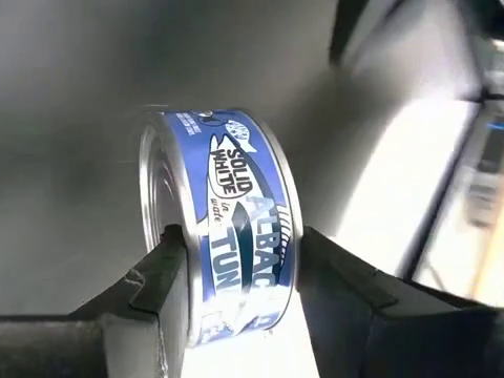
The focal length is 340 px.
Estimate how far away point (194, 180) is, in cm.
9.0
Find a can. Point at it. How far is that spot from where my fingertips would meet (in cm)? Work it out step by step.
Where the fingertips would meet: at (250, 245), depth: about 10.9 cm
Can: at (216, 187), depth: about 9.1 cm
Forward = object depth - fingertip depth = 9.1 - 10.9 = -1.8 cm
Right of the fingertips: about -1.1 cm
Down from the fingertips: about -1.8 cm
Distance = sqrt(forward^2 + right^2 + down^2) = sqrt((-1.8)^2 + (-1.1)^2 + (-1.8)^2) = 2.8 cm
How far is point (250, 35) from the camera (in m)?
0.270
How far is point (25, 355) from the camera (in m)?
0.035
